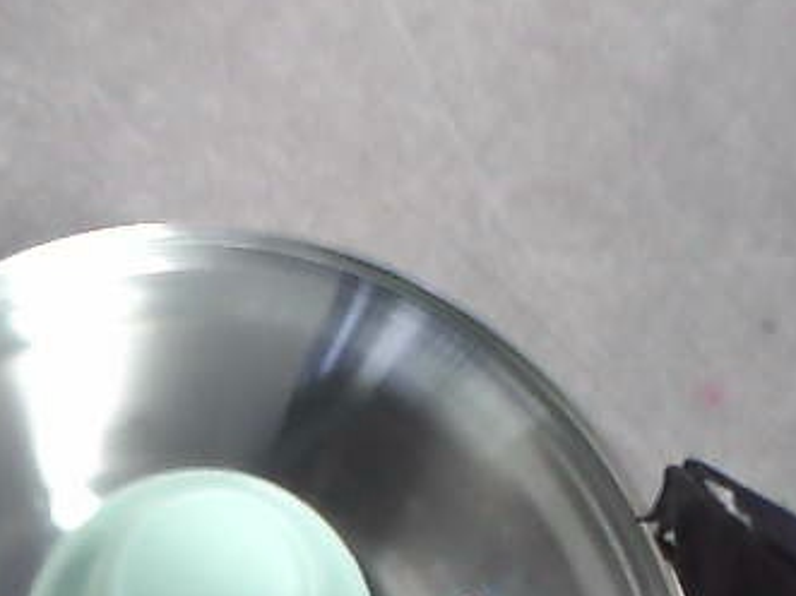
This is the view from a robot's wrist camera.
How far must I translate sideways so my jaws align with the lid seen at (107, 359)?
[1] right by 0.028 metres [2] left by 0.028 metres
2
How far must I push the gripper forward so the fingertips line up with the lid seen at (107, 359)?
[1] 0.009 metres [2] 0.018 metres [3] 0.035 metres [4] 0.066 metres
4
